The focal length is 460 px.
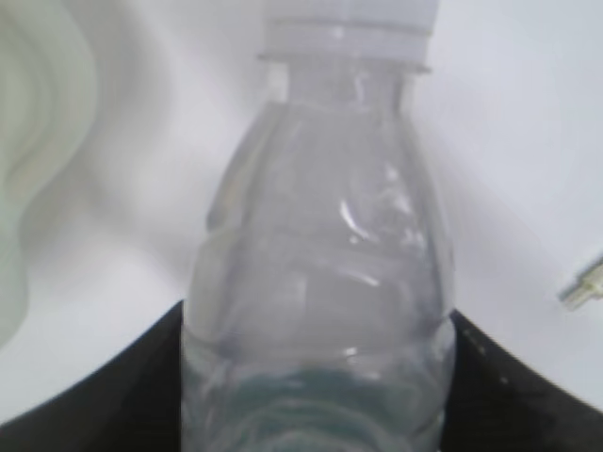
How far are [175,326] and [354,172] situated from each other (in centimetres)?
12.0

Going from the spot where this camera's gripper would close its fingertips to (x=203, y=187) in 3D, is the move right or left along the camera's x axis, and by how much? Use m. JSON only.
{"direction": "left", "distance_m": 0.042}

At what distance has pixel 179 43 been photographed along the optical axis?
176mm

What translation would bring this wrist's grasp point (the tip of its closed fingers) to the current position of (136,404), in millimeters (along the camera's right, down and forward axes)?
(-29, 0, -44)

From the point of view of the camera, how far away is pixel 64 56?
175 millimetres

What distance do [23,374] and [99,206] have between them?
3.20 inches

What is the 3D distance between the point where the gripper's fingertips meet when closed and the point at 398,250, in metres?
0.095

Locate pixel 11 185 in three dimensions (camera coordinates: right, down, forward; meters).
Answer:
(-0.110, -0.009, 0.177)

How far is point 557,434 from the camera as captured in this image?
0.064 metres

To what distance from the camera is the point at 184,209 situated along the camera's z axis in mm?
189

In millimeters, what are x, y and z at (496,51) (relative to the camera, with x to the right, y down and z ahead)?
(77, -62, 184)

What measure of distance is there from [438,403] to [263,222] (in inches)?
4.43

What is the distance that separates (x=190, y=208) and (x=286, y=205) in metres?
0.041

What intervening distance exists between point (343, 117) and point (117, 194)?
0.320 ft

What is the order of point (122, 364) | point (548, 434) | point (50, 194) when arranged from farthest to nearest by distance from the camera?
point (50, 194) > point (122, 364) > point (548, 434)

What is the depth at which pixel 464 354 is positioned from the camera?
89 mm

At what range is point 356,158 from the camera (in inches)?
7.88

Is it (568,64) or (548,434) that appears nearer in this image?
(548,434)

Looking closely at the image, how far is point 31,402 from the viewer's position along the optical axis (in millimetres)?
202

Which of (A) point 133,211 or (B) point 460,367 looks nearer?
(B) point 460,367

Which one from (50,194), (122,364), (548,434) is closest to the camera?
(548,434)

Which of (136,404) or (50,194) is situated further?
(50,194)

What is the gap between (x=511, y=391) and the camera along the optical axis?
0.252 feet

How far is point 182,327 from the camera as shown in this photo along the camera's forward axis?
10.0 cm

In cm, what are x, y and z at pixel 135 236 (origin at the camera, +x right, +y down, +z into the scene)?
(-6.8, 1.1, 19.0)

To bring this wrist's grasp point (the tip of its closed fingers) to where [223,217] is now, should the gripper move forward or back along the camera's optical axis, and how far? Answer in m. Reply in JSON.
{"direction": "forward", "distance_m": 0.075}

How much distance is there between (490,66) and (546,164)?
0.157 ft
